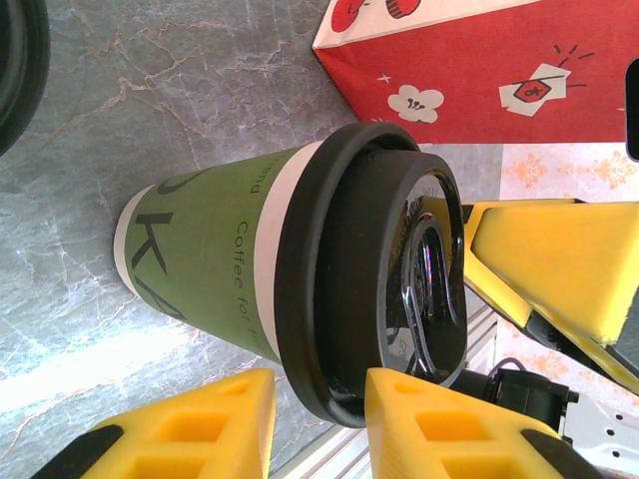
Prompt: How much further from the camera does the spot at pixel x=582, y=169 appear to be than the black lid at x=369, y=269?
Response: 22.3 inches.

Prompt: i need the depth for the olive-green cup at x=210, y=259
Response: 4.3 inches.

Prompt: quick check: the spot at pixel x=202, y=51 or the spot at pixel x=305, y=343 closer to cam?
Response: The spot at pixel x=305, y=343.

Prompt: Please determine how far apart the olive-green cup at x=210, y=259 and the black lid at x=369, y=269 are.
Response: 1.9 inches.

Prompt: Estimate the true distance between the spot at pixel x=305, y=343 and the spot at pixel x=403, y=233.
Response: 1.7 inches.

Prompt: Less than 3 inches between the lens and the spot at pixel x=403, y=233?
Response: No.

